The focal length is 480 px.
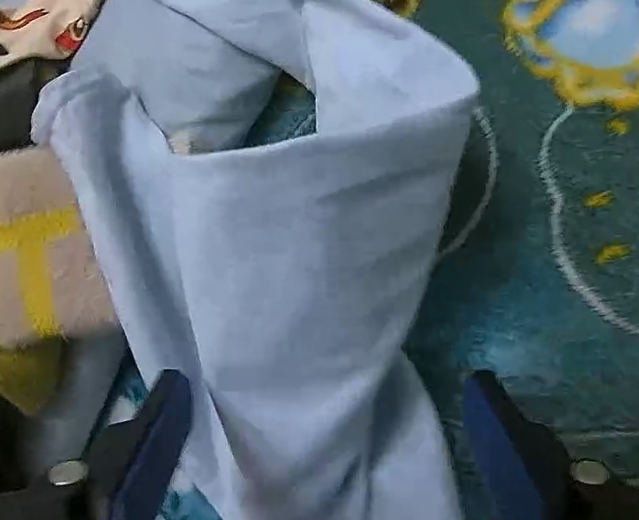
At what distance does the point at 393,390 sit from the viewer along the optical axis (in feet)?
0.51

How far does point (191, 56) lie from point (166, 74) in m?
0.02

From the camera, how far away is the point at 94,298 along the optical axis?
8.15 inches

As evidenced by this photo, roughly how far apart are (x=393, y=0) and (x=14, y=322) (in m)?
0.24

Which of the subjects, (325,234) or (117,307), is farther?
(117,307)

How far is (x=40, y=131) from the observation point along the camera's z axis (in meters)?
0.18

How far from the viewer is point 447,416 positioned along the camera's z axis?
164 millimetres

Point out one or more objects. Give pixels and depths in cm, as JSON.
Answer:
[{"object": "light-blue shirt", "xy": [295, 249], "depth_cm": 11.3}]

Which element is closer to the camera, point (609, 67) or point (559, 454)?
point (559, 454)

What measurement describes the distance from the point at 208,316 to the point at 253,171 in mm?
41

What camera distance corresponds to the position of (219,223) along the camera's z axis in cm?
11.2

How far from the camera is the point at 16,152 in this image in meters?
0.20

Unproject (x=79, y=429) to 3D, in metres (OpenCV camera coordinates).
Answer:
(-0.156, 0.110, 0.271)

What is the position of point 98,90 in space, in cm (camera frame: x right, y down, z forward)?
(-10.0, -7.6, 19.0)

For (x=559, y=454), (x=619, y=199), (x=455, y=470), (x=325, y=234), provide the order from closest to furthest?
(x=559, y=454)
(x=325, y=234)
(x=619, y=199)
(x=455, y=470)

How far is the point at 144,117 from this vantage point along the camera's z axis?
0.21 meters

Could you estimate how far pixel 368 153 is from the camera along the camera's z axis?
10.4cm
